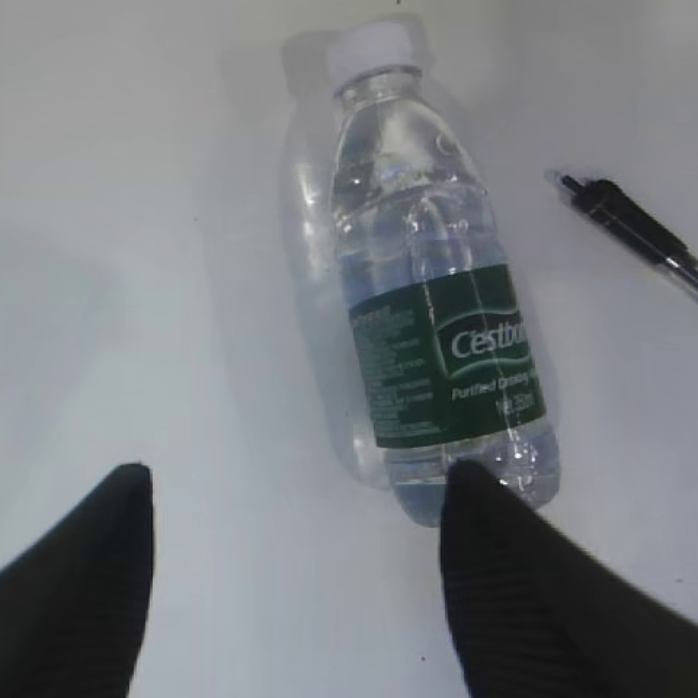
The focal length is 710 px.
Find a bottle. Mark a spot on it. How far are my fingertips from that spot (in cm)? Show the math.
Where the fingertips would meet: at (297, 513), depth ≈ 12.0 cm
Bottle: at (452, 391), depth ≈ 23.3 cm
Ahead = object depth - fingertip depth = 23.3 - 12.0 = 11.3 cm
Right of the fingertips ≈ 5.3 cm
Down from the fingertips ≈ -1.0 cm
Total distance = √(ahead² + right² + down²) = √(11.3² + 5.3² + (-1.0)²) = 12.5 cm
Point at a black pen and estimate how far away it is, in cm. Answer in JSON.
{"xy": [598, 199], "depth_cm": 28.9}
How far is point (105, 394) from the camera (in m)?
0.29
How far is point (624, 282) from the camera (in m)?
0.29
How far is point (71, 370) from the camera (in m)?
0.29
